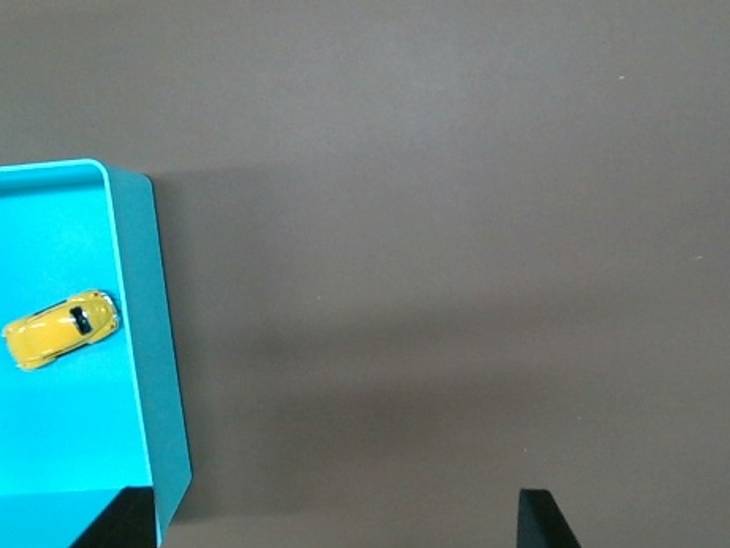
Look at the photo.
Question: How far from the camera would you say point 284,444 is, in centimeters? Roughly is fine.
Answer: Depth: 59 centimeters.

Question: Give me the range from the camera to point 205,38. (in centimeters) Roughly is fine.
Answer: Roughly 54 centimeters from the viewpoint.

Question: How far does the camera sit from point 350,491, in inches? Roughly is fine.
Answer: Its depth is about 23 inches.

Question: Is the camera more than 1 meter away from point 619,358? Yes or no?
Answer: No.

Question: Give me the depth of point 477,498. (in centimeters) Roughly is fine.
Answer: Depth: 59 centimeters.

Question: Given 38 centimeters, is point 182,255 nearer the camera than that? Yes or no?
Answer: No.

